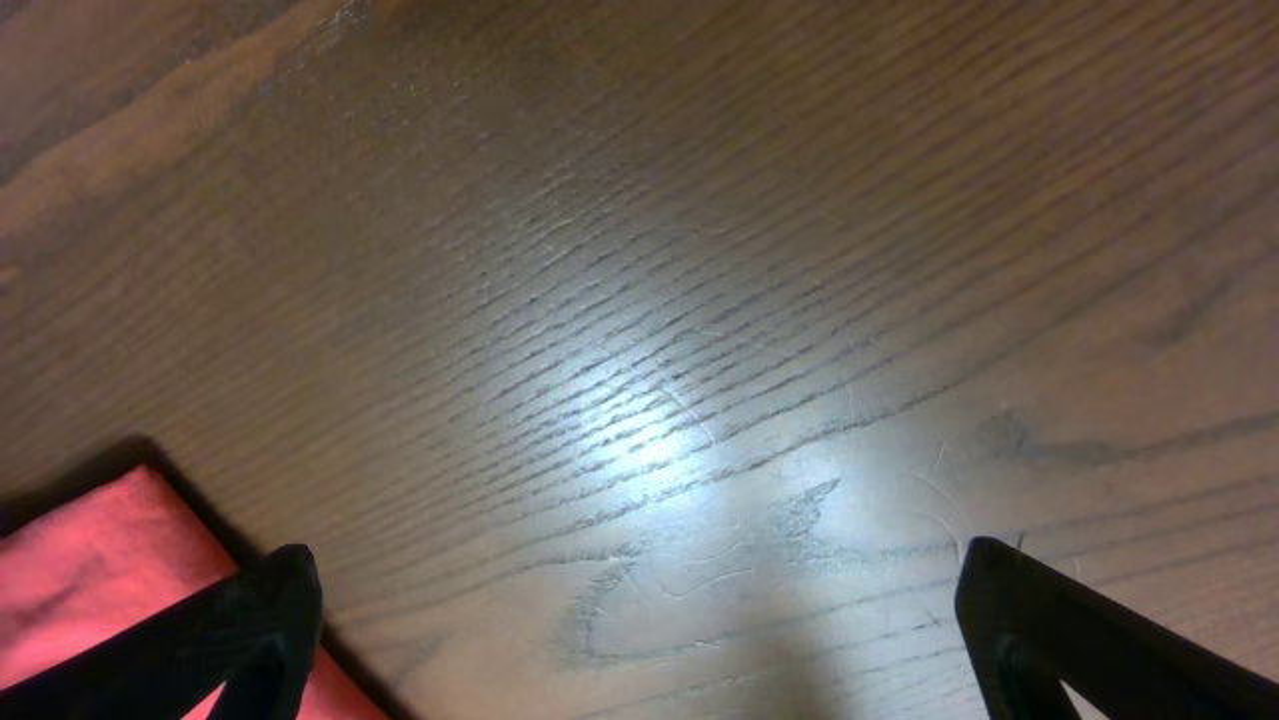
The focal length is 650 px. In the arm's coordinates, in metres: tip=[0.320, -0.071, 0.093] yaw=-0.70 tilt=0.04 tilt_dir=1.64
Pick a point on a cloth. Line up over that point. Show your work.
Cloth: at (122, 551)
Where the gripper would land: (646, 336)
Offset right in the image ≈ -0.182 m
Offset up in the image ≈ -0.080 m
Image right, in the arm's axes = (cos(yaw), sin(yaw)) = (cos(-0.70), sin(-0.70)) = (0.765, -0.644)
Image up, in the arm's axes = (-sin(yaw), cos(yaw)) = (0.644, 0.765)
Move = offset right * image right + offset up * image up = -0.182 * (0.765, -0.644) + (-0.080) * (0.644, 0.765) = (-0.191, 0.056) m
Goal = tip + move = (0.320, -0.071) + (-0.191, 0.056) = (0.129, -0.015) m
Length of the move = sqrt((-0.191)^2 + 0.056^2) = 0.199 m
Lined up before moving (within 0.02 m)? 0.199 >= 0.02, so no
